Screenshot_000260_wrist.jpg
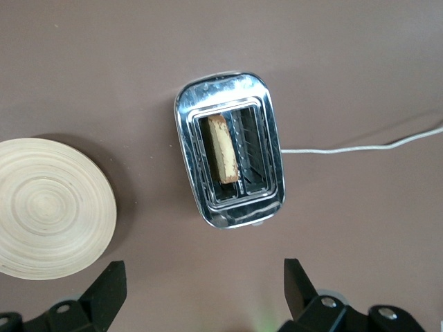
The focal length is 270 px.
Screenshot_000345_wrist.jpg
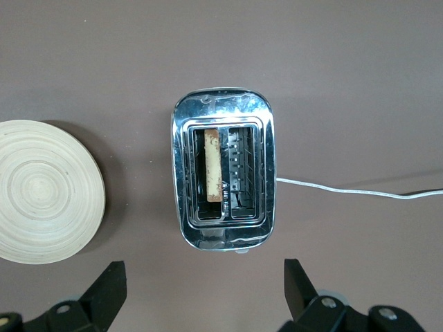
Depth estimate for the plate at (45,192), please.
55.8cm

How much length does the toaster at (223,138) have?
24.7cm

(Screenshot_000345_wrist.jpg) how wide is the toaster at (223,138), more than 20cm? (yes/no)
No

